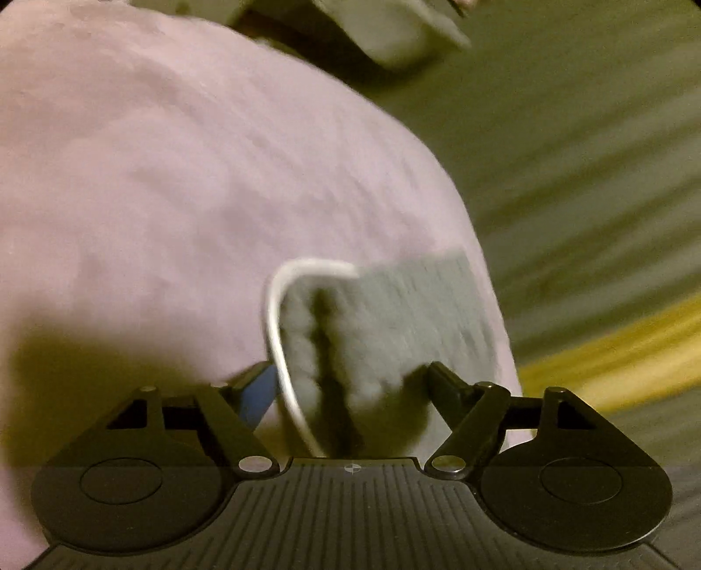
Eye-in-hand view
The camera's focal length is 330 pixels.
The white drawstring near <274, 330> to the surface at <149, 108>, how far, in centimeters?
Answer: About 16 cm.
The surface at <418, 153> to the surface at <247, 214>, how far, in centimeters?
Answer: About 36 cm.
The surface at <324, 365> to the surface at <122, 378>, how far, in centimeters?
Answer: About 11 cm.
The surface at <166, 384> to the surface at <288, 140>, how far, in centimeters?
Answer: About 20 cm.
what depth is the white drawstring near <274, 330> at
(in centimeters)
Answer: About 18 cm.
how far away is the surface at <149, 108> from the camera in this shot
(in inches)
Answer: About 6 in.
